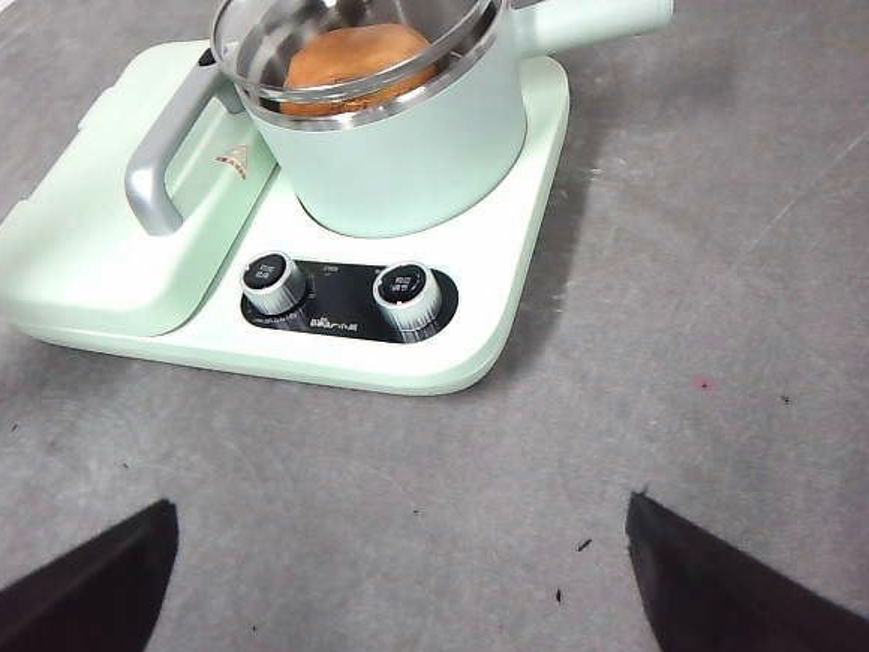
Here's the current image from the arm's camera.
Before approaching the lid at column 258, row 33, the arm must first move 8.1 centimetres left and 10.4 centimetres up.
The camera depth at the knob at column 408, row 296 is 34.7 centimetres.
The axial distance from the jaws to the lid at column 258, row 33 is 31.8 centimetres.
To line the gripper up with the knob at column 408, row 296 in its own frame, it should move 0.3 centimetres right and 2.4 centimetres down.
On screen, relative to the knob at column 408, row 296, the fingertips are lower.
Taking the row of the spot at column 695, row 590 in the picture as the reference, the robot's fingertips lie above it.
